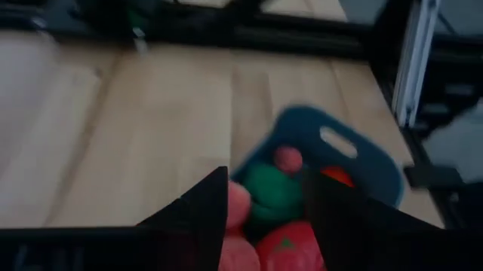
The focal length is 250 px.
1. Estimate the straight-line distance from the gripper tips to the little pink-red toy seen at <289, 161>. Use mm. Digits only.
96
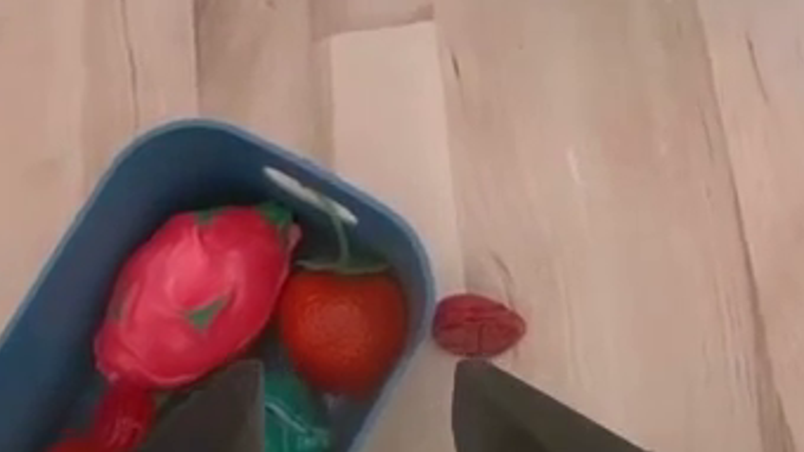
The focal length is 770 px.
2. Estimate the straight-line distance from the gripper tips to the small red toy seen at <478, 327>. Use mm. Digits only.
153
